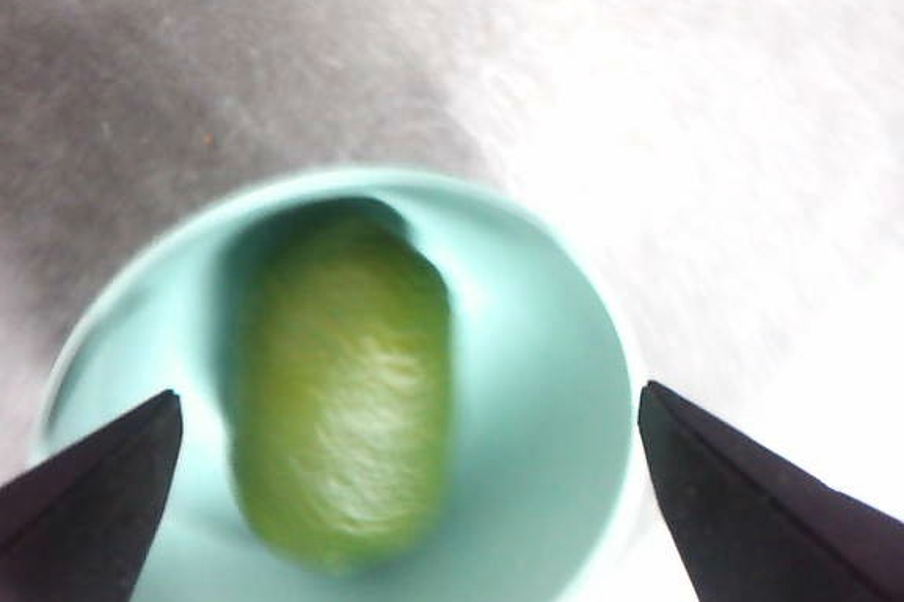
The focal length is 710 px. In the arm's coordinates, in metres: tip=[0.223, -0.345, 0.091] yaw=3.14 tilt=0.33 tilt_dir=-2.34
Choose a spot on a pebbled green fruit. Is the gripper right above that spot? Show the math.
Pebbled green fruit: at (341, 398)
Where the gripper would land: (393, 366)
Error right in the picture ≈ -0.011 m
Error up in the picture ≈ -0.006 m
Picture right, in the arm's axes = (cos(yaw), sin(yaw)) = (cos(3.14), sin(3.14)) = (-1.000, 0.002)
Picture up, in the arm's axes = (-sin(yaw), cos(yaw)) = (-0.002, -1.000)
Move = error right × picture right + error up × picture up = -0.011 × (-1.000, 0.002) + (-0.006) × (-0.002, -1.000) = (0.011, 0.006) m
New position = tip + move = (0.223, -0.345) + (0.011, 0.006) = (0.234, -0.339) m
Distance to move = √(0.011² + 0.006²) = 0.013 m
Lined up (within 0.02 m)? 0.013 < 0.02, so yes
